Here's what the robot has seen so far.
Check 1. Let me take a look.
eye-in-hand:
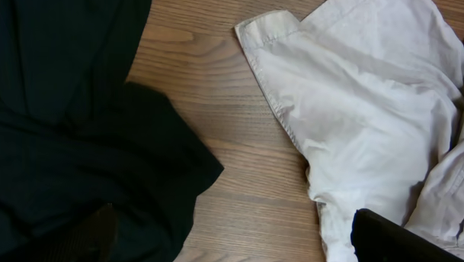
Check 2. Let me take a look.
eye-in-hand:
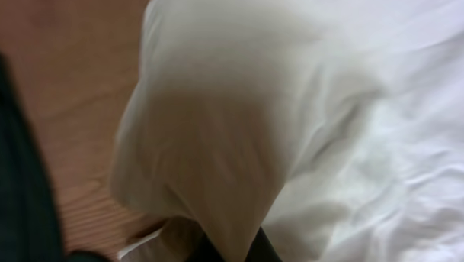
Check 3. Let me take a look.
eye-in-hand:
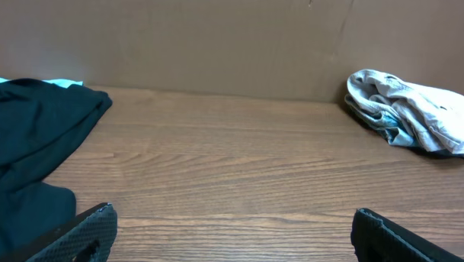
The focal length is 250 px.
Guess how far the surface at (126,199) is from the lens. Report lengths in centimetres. around 30.5 centimeters
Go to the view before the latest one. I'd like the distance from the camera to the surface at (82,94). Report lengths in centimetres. around 27.3 centimeters
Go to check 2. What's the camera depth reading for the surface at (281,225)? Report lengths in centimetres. around 24.6 centimeters
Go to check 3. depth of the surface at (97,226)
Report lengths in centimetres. around 8.4 centimeters
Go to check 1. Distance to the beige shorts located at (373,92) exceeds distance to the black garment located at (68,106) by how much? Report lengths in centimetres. around 5.1 centimeters
